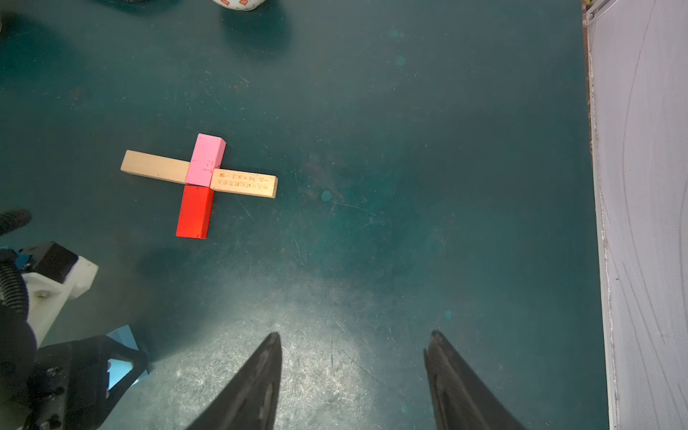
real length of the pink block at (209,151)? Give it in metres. Approximately 0.062 m.
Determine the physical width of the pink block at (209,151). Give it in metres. 0.034 m or so.
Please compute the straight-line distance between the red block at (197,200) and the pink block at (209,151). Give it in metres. Somewhere around 0.061 m.
